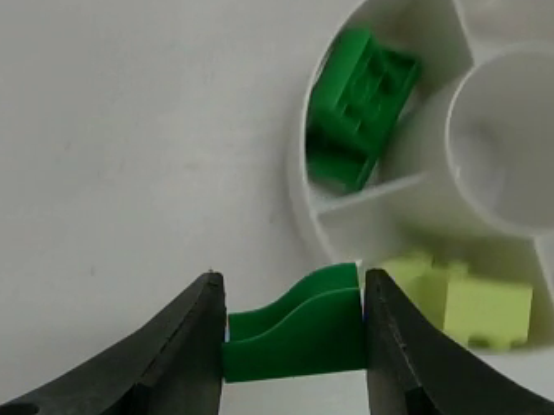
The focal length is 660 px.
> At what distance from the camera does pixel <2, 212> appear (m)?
About 0.307 meters.
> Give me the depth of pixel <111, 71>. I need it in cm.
It's 31.4 centimeters away.
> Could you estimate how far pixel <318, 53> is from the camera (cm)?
The depth is 32.2 centimeters.
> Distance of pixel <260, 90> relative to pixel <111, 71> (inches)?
The distance is about 2.8 inches.
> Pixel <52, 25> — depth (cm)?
The depth is 31.4 centimeters.
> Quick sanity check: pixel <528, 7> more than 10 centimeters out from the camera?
Yes
